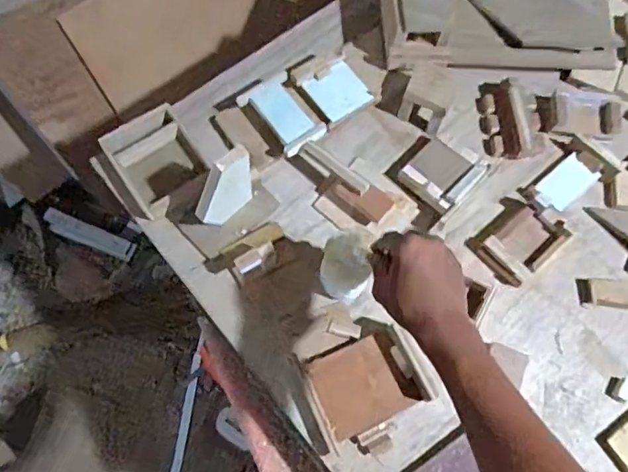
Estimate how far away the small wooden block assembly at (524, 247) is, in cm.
72.6
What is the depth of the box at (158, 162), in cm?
75.8
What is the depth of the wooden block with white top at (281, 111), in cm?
76.0
